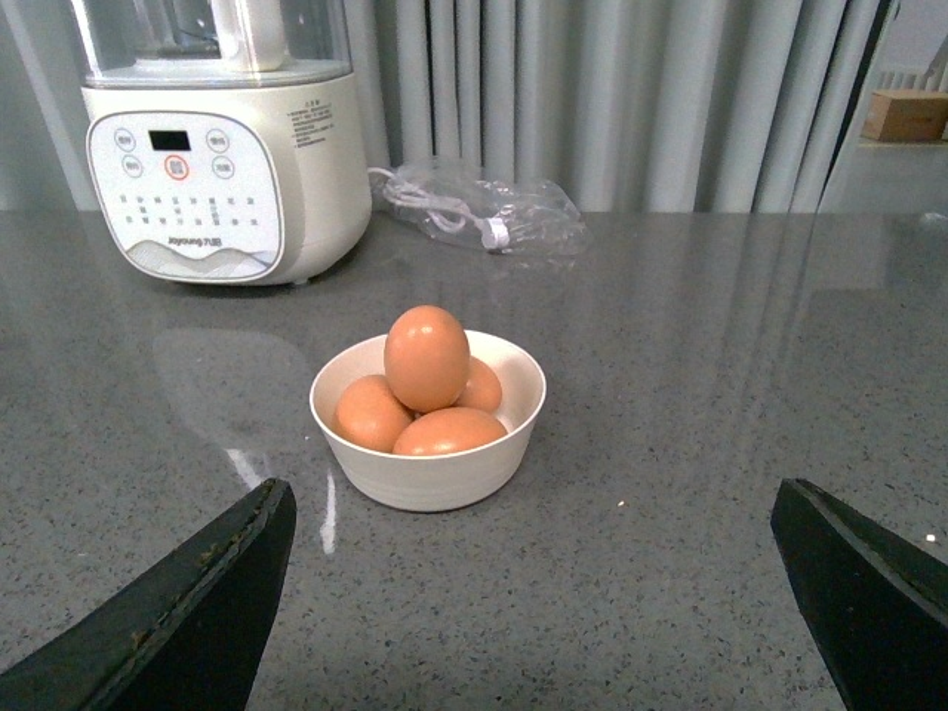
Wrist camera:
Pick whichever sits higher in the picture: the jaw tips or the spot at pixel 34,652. the jaw tips
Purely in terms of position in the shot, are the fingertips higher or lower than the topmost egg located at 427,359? lower
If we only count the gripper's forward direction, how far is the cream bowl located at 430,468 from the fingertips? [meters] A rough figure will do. 0.12
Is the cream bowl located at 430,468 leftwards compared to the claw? yep
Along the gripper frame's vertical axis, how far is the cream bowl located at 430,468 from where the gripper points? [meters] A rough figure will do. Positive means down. 0.10
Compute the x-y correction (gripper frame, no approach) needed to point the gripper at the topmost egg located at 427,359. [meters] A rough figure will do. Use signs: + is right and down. (-0.03, 0.07)
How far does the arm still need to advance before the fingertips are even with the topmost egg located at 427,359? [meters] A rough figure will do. 0.17
